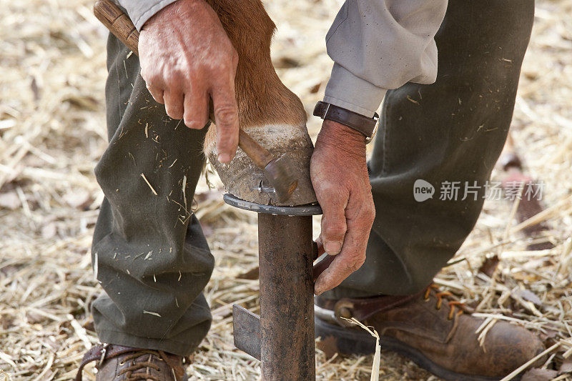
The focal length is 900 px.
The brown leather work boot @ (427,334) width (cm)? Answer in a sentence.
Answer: Measured across, the brown leather work boot @ (427,334) comes to 11.1 centimeters.
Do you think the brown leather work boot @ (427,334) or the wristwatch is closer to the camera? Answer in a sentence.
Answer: From the camera's viewpoint, the closer of the brown leather work boot @ (427,334) and the wristwatch is the wristwatch.
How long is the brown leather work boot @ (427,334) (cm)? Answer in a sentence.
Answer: Measured end to end, the brown leather work boot @ (427,334) is approximately 31.6 centimeters.
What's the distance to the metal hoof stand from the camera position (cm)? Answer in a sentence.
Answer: Along the camera's viewing axis, the metal hoof stand is 92.6 centimeters out.
